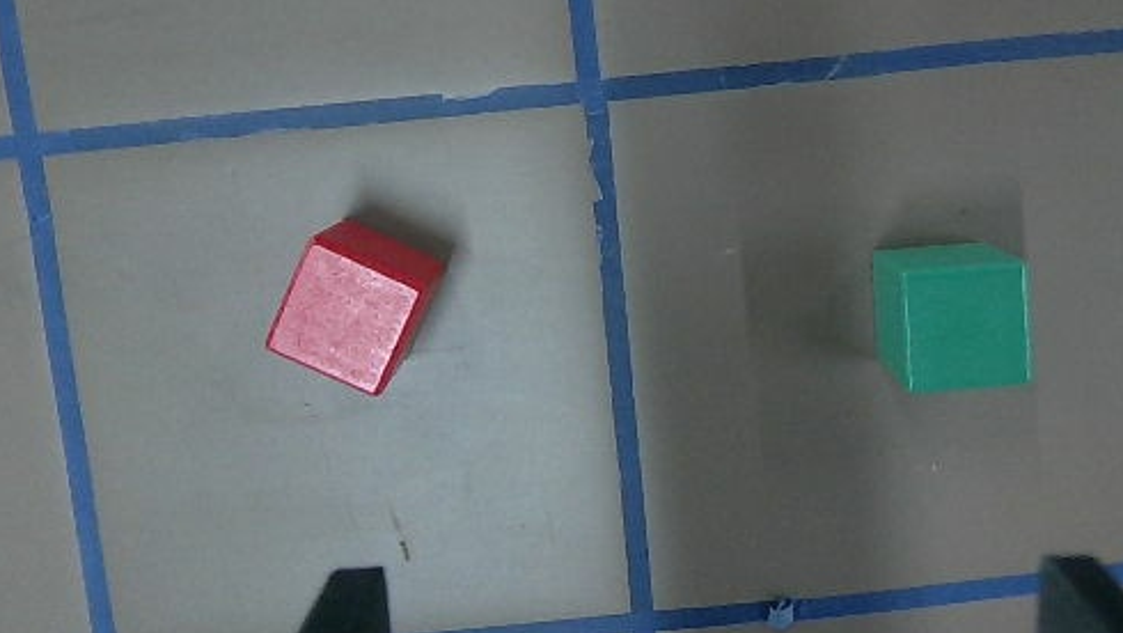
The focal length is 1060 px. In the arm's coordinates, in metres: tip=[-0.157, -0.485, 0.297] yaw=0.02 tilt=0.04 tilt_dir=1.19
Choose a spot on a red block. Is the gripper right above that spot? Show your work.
Red block: pixel (358, 310)
Where the gripper would land: (645, 287)
Error right in the picture ≈ -0.112 m
Error up in the picture ≈ 0.000 m
Picture right, in the arm's axes = (cos(yaw), sin(yaw)) = (cos(0.02), sin(0.02)) = (1.000, 0.020)
Picture up, in the arm's axes = (-sin(yaw), cos(yaw)) = (-0.020, 1.000)
Move = error right * picture right + error up * picture up = -0.112 * (1.000, 0.020) + 0.000 * (-0.020, 1.000) = (-0.112, -0.002) m
New position = tip + move = (-0.157, -0.485) + (-0.112, -0.002) = (-0.269, -0.487) m
Distance to move = sqrt((-0.112)^2 + (-0.002)^2) = 0.112 m
Lined up (within 0.02 m)? 0.112 >= 0.02, so no
